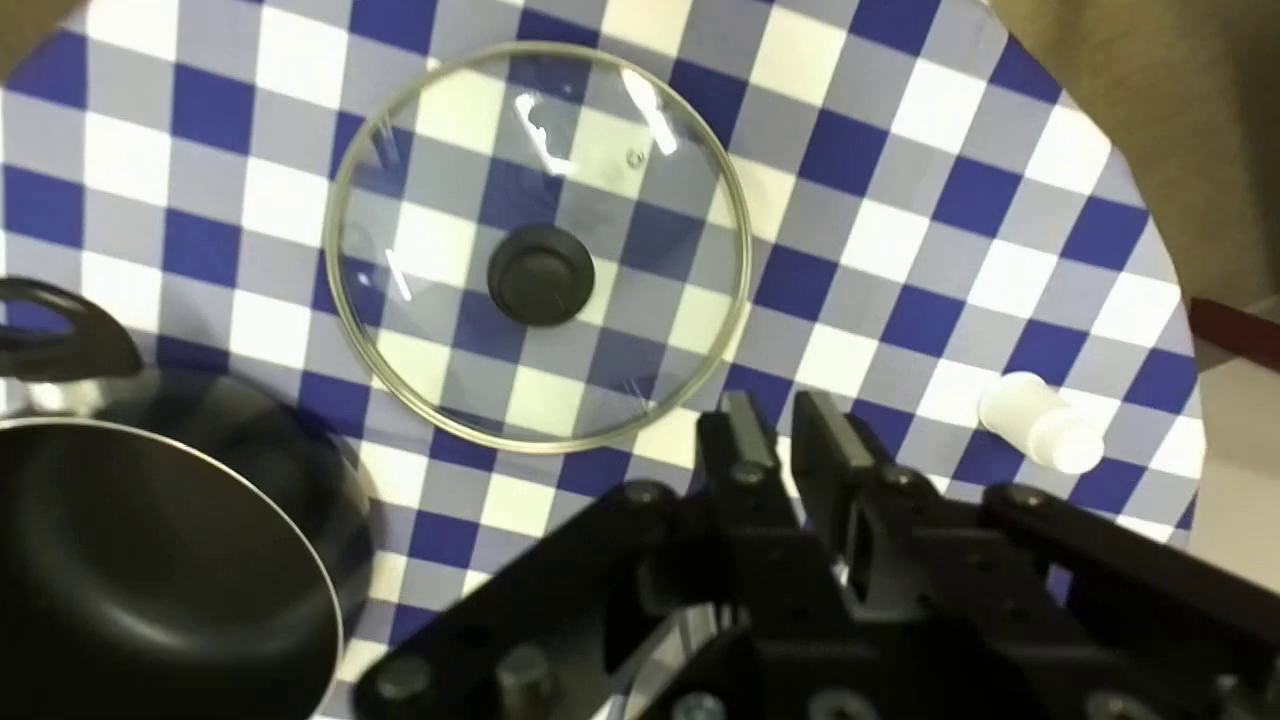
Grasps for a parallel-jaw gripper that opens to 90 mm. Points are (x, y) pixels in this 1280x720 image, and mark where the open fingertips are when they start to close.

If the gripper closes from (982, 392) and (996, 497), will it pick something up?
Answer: No

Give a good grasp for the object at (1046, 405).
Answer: [[1006, 462], [1081, 390]]

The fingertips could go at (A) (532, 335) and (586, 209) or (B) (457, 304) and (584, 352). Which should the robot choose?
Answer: A

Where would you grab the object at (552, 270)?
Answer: [[478, 242], [608, 294]]

